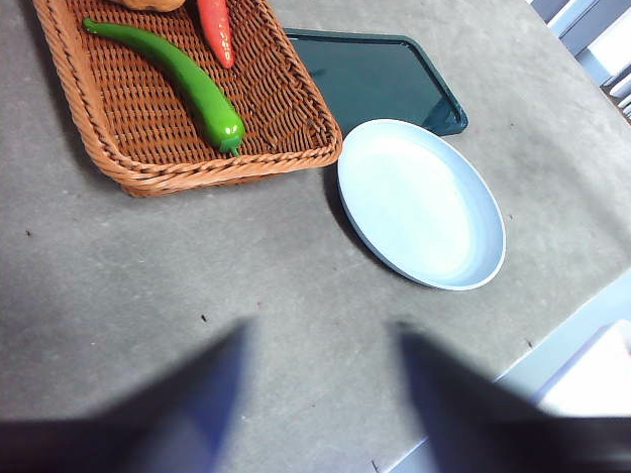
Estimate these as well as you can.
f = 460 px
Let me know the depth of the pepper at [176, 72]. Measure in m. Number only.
0.375
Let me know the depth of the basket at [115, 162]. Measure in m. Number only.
0.278
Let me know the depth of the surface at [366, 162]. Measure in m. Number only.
0.469
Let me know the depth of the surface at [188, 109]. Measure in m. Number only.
0.390
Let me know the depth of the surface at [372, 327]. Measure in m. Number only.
0.379
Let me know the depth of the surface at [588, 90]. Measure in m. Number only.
0.855
